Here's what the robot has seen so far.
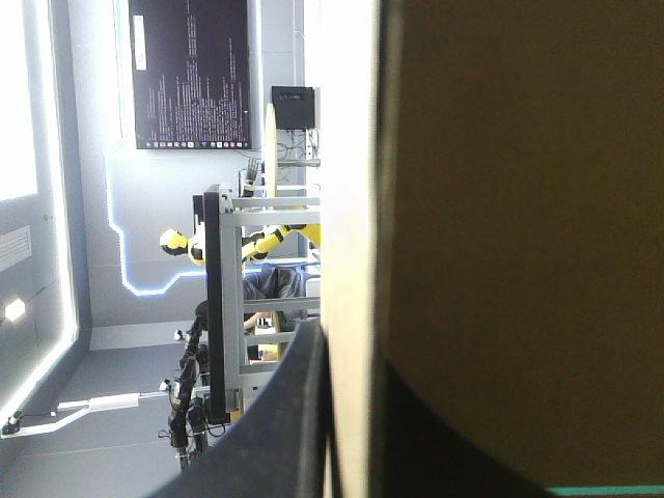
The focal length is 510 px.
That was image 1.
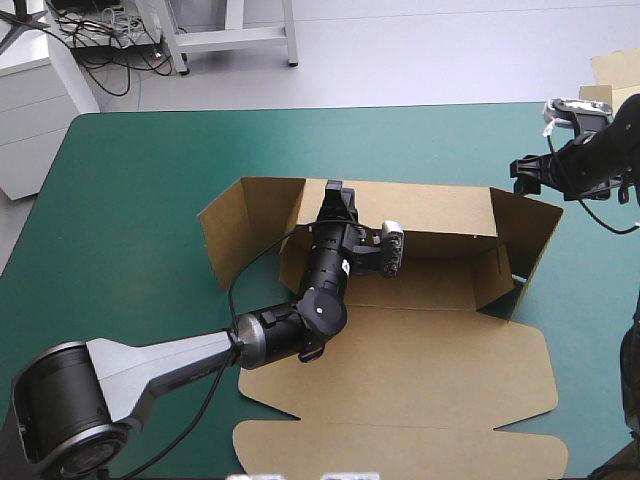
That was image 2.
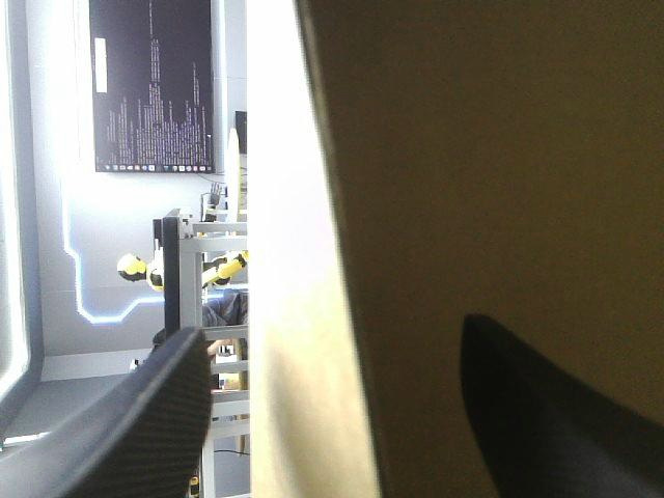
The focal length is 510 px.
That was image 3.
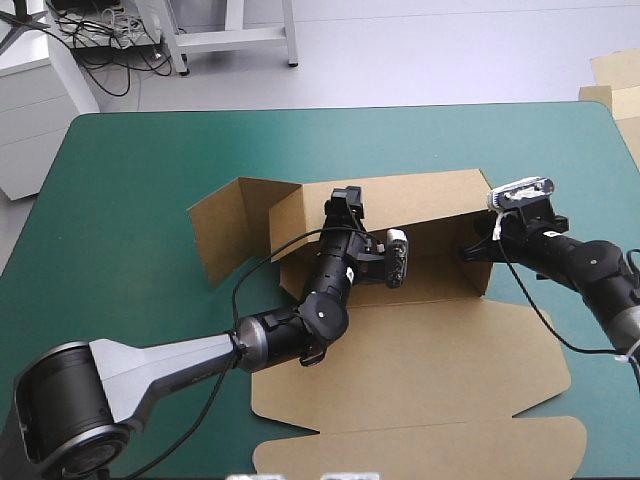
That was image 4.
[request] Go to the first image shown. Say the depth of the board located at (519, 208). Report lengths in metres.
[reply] 0.081 m
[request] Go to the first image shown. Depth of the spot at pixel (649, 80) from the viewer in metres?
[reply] 0.076 m
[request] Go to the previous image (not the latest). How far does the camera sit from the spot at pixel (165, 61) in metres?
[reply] 3.806 m
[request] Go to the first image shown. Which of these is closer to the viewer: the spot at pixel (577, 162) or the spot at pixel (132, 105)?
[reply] the spot at pixel (577, 162)
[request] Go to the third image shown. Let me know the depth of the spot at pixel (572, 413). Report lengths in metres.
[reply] 0.077 m
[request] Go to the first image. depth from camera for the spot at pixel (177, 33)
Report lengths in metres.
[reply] 4.230 m
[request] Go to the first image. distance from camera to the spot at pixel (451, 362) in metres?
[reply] 0.086 m
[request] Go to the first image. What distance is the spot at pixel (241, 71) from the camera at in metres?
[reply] 4.368 m
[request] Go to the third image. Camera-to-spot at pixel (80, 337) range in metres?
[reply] 3.971 m
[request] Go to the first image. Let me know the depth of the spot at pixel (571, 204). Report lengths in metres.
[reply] 0.081 m
